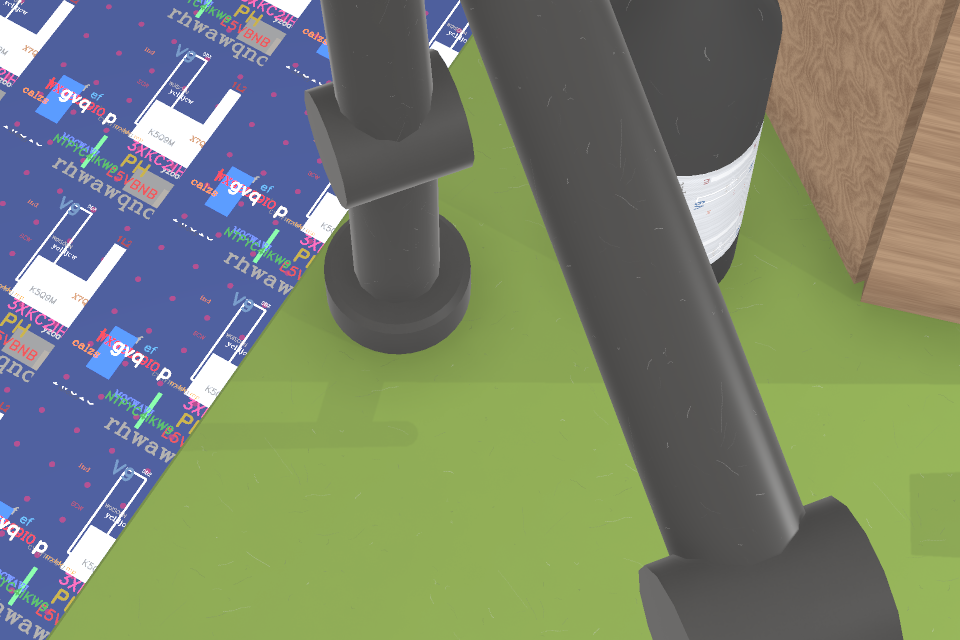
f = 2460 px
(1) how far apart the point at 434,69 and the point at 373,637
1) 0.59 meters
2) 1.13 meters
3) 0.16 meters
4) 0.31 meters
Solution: 4
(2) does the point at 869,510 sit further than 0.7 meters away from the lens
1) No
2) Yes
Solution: 2
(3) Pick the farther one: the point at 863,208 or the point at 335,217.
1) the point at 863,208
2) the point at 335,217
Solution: 2
